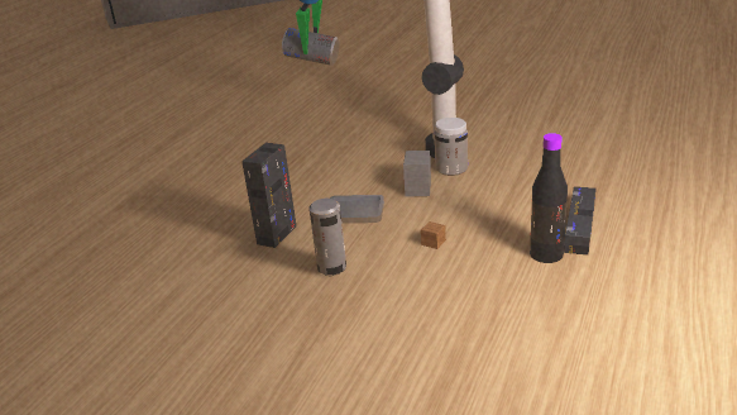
**Question:** As seen in the photo, which lies farther from the camera: the jar at (450, 146) or the bottle at (549, 205)?
**Answer:** The jar

**Question:** Of the spot at pixel (479, 100) and the box at (269, 194), which has the smaller depth?
**Answer:** The box at (269, 194)

**Question:** In terms of depth, which comes first from the camera: the spot at pixel (462, 124) or the spot at pixel (664, 67)?
**Answer:** The spot at pixel (462, 124)

**Question:** camera to the spot at pixel (358, 219) distance pls
Measure in cm. A rough figure will do. Say it as you would aloud.
**Answer:** One hundred fifty-one centimetres

